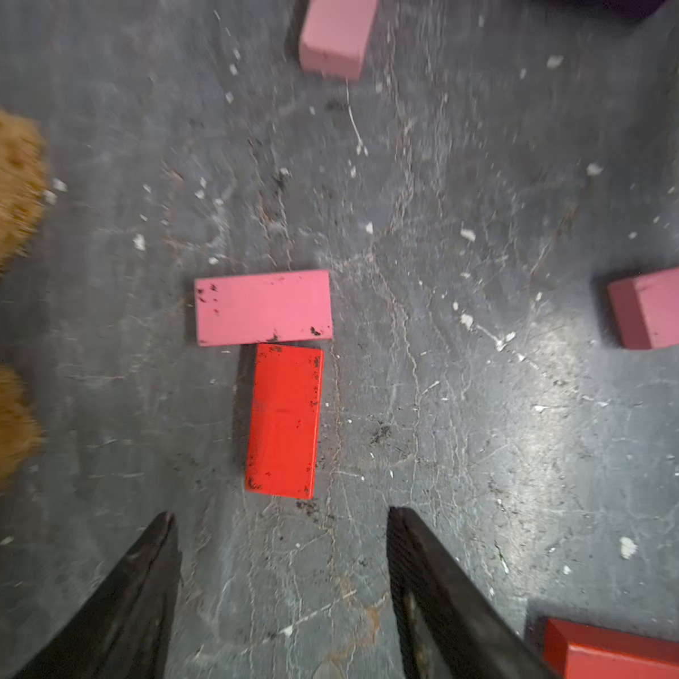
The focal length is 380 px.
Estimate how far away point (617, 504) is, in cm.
15.8
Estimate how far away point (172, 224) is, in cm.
18.2
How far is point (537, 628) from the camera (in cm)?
16.0
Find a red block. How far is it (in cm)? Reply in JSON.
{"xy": [283, 420], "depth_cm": 16.2}
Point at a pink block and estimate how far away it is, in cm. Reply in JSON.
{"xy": [262, 307], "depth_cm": 16.5}
